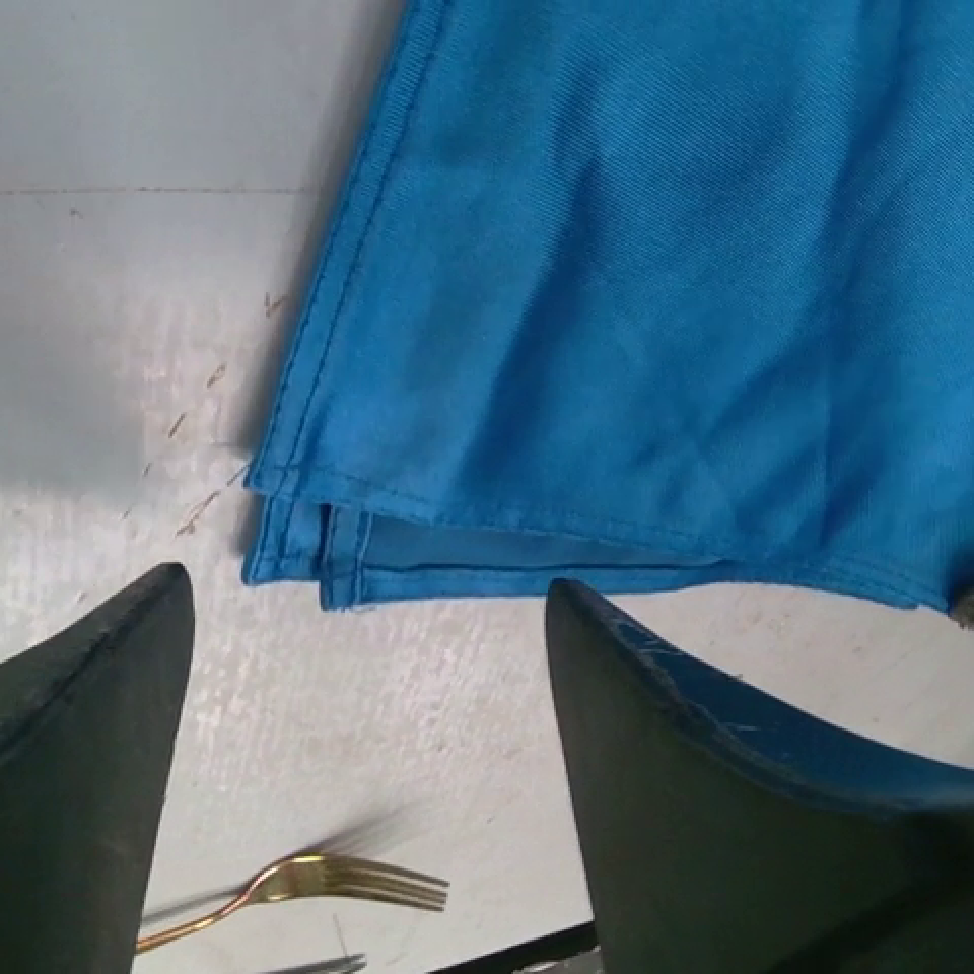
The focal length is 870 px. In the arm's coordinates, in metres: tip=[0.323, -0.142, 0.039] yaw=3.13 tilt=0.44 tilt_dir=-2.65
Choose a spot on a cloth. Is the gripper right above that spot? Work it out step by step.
Cloth: at (766, 315)
Spot straight below the gripper: (316, 509)
Error right in the picture ≈ 0.100 m
Error up in the picture ≈ 0.022 m
Picture right, in the arm's axes = (cos(yaw), sin(yaw)) = (cos(3.13), sin(3.13)) = (-1.000, 0.012)
Picture up, in the arm's axes = (-sin(yaw), cos(yaw)) = (-0.012, -1.000)
Move = error right * picture right + error up * picture up = 0.100 * (-1.000, 0.012) + 0.022 * (-0.012, -1.000) = (-0.100, -0.021) m
Goal = tip + move = (0.323, -0.142) + (-0.100, -0.021) = (0.223, -0.163) m
Length of the move = sqrt((-0.100)^2 + (-0.021)^2) = 0.102 m
Lined up (within 0.02 m)? 0.102 >= 0.02, so no
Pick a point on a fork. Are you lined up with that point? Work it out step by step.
Fork: at (313, 873)
Spot straight below the gripper: (316, 509)
Error right in the picture ≈ -0.006 m
Error up in the picture ≈ -0.142 m
Picture right, in the arm's axes = (cos(yaw), sin(yaw)) = (cos(3.13), sin(3.13)) = (-1.000, 0.012)
Picture up, in the arm's axes = (-sin(yaw), cos(yaw)) = (-0.012, -1.000)
Move = error right * picture right + error up * picture up = -0.006 * (-1.000, 0.012) + (-0.142) * (-0.012, -1.000) = (0.008, 0.142) m
Goal = tip + move = (0.323, -0.142) + (0.008, 0.142) = (0.331, 0.000) m
Length of the move = sqrt(0.008^2 + 0.142^2) = 0.142 m
Lined up (within 0.02 m)? 0.142 >= 0.02, so no
